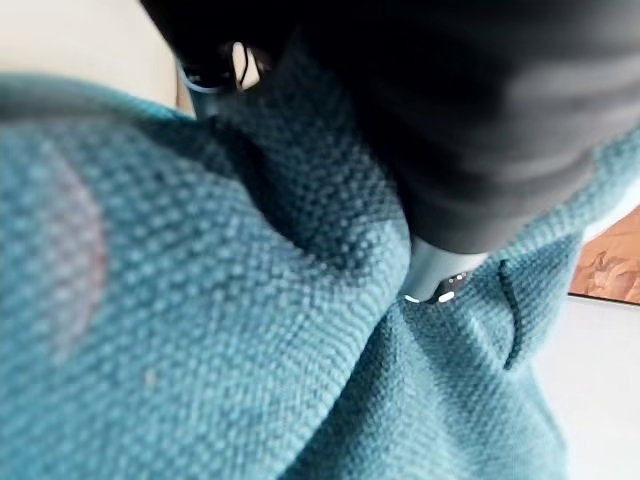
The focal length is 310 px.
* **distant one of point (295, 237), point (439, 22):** point (295, 237)
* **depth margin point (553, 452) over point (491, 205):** 4 cm
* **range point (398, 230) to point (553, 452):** 10 cm
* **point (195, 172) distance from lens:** 5 cm
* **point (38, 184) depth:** 4 cm
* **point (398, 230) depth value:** 7 cm
